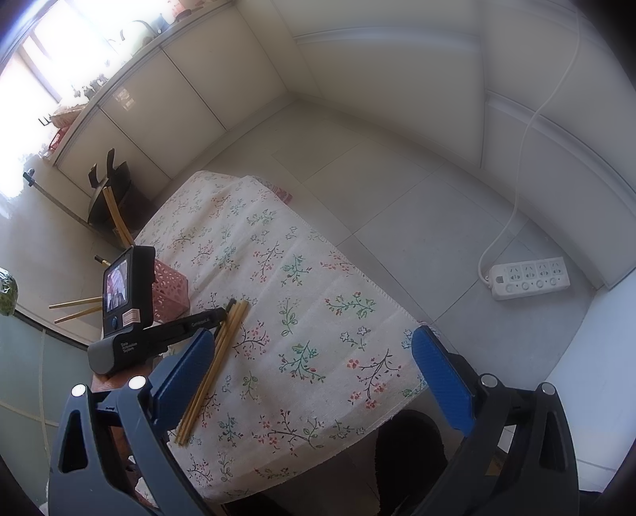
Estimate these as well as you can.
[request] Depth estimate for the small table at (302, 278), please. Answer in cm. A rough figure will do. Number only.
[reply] 29
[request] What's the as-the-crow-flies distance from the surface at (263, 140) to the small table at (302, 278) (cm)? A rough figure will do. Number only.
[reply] 103
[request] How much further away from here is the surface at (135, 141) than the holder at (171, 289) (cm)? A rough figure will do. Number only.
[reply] 54
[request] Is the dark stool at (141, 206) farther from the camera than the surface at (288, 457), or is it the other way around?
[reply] dark stool at (141, 206)
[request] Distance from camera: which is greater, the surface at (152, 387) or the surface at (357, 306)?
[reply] surface at (357, 306)
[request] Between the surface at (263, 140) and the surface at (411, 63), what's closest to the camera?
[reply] surface at (411, 63)
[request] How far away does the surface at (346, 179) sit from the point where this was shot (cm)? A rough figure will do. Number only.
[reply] 73
